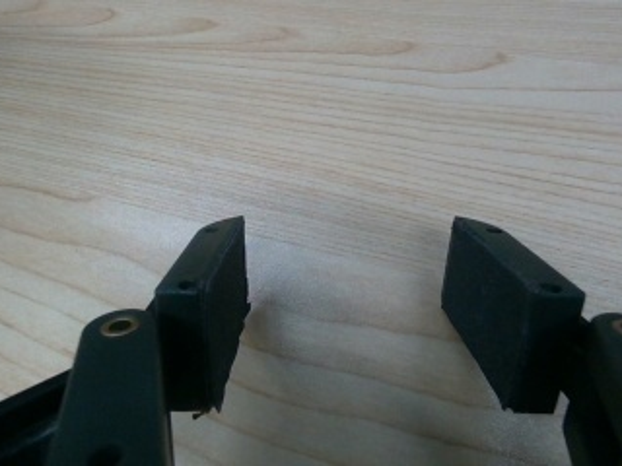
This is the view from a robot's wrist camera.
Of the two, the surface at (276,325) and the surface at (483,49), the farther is the surface at (483,49).
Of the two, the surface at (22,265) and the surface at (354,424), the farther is the surface at (22,265).
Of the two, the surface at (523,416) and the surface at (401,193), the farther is the surface at (401,193).
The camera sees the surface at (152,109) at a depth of 16 cm.
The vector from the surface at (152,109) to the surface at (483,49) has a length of 12 cm.
